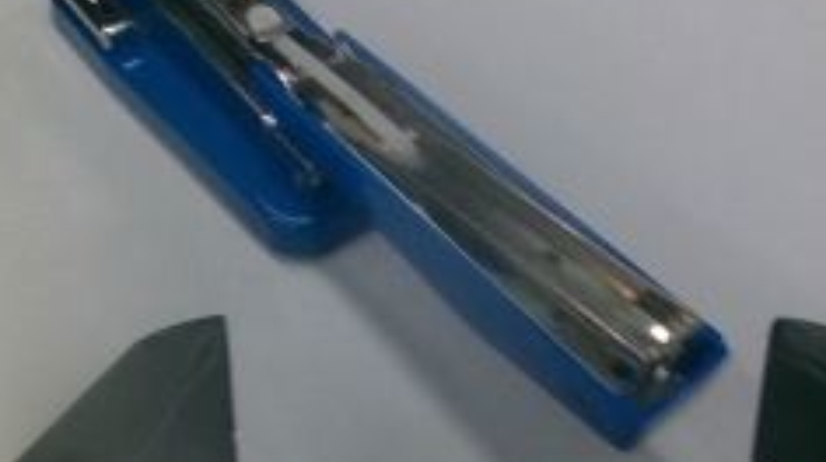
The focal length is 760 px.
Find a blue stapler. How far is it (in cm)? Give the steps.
Location: (327, 152)
Opposite edges: (305, 253), (427, 104)
Size in pixels = sqrt((427 - 305)^2 + (253 - 104)^2) = 193 px
Real size: about 4.3 cm
Distance from the camera = focal length * real size / size in pixels = 760 * 4.3 / 193 = 16.9 cm
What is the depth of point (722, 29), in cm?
23.8
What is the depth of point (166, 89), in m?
0.19
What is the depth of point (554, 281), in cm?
13.0
